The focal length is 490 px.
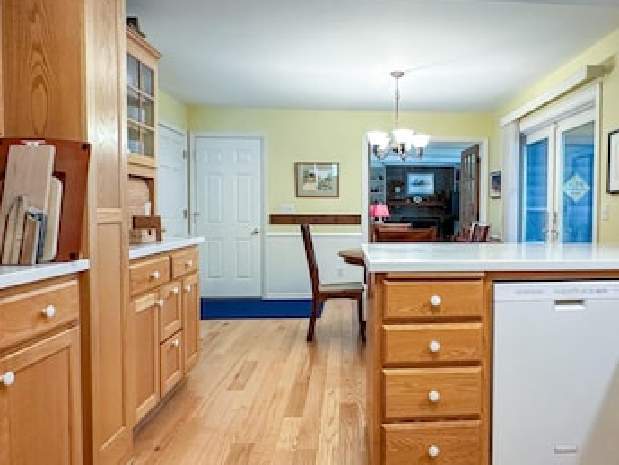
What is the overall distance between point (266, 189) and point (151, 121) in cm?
276

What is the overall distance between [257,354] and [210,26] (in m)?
2.27

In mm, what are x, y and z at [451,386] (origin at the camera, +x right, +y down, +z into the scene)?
(525, 564, 1717)

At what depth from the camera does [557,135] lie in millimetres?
3805

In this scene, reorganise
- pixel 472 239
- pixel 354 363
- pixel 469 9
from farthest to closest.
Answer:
pixel 472 239 → pixel 354 363 → pixel 469 9

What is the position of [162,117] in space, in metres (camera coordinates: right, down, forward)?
(-1.41, -1.15, 5.14)

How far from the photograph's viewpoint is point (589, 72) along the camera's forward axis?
304 centimetres

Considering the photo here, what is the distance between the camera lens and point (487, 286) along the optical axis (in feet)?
5.59

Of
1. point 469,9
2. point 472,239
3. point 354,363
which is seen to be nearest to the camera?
point 469,9

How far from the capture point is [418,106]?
533 centimetres

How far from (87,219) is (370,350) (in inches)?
44.2

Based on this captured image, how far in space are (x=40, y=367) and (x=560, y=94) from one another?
3692 millimetres

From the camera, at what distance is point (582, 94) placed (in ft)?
10.8

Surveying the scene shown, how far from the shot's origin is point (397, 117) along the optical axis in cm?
543

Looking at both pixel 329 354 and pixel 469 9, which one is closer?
pixel 469 9

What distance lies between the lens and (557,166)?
377 centimetres

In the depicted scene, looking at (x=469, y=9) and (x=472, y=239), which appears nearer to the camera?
(x=469, y=9)

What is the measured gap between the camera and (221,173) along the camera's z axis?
19.3 feet

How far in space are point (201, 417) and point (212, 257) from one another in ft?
11.1

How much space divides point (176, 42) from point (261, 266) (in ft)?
9.57

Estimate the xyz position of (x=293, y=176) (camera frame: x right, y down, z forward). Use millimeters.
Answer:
(-143, -654, 5802)

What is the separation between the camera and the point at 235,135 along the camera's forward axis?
582 centimetres

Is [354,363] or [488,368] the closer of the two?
[488,368]
